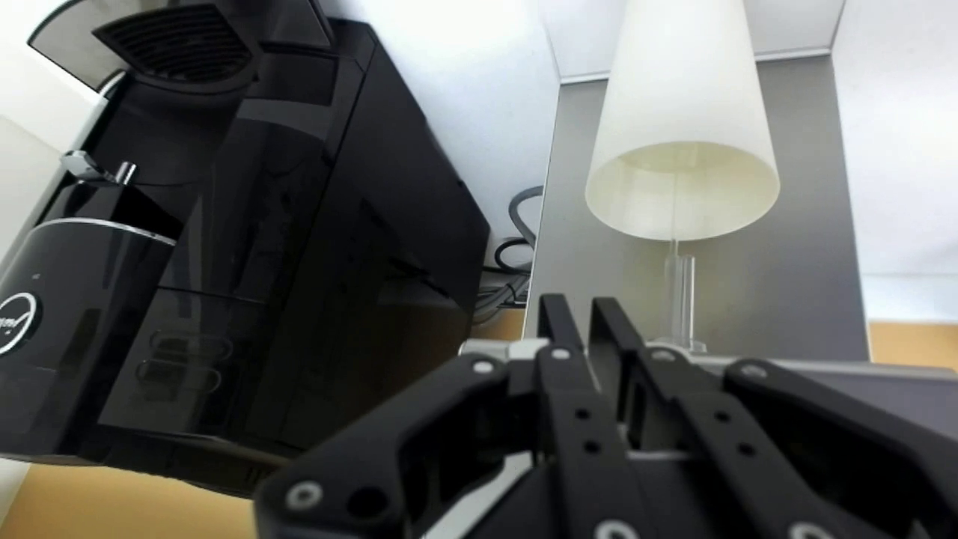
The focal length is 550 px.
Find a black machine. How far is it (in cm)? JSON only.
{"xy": [248, 253], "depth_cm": 33.3}
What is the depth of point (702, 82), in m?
0.248
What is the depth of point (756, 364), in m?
0.122
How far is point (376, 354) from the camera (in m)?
0.430
